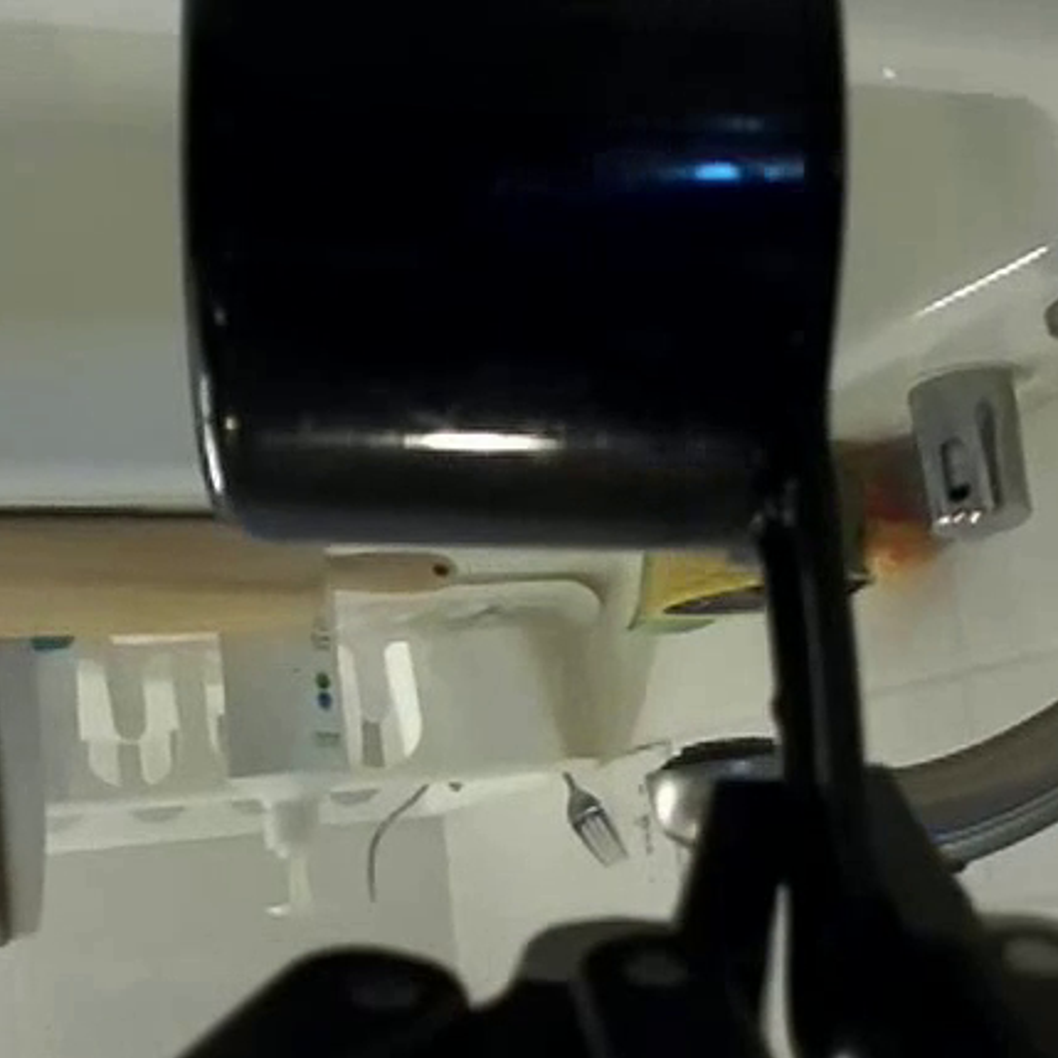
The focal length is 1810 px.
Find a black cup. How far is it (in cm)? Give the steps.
Pixel: (509, 45)
Endpoints: (185, 216), (843, 190)
Apparent size = √((843 − 185)² + (216 − 190)²) = 659 px
Real size ≈ 5.2 cm
Depth = focal length × real size / apparent size = 1810 × 5.2 / 659 = 14.3 cm
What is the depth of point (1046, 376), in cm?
74.1
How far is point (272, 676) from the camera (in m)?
0.94
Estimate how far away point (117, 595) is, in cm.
81.7
